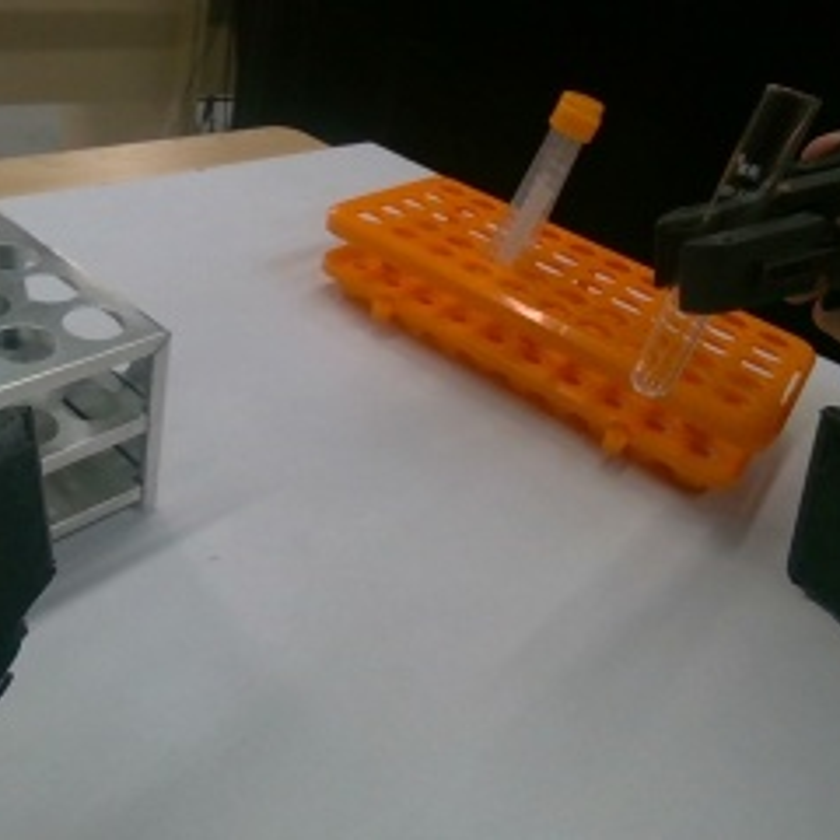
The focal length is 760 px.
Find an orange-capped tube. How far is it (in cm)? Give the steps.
Location: (579, 110)
Opposite edges: (505, 260), (586, 97)
Span in the image = √((586 − 505)² + (260 − 97)²) = 182 px
Real span ≈ 8.3 cm
Depth = focal length × real span / span in the image = 760 × 8.3 / 182 = 34.7 cm
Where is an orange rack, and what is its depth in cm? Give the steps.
Location: (544, 320)
Opposite edges: (331, 221), (778, 430)
Span in the image = √((778 − 331)² + (430 − 221)²) = 493 px
Real span ≈ 23.6 cm
Depth = focal length × real span / span in the image = 760 × 23.6 / 493 = 36.4 cm
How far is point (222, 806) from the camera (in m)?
0.197
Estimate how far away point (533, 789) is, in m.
0.219
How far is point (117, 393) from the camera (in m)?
0.243
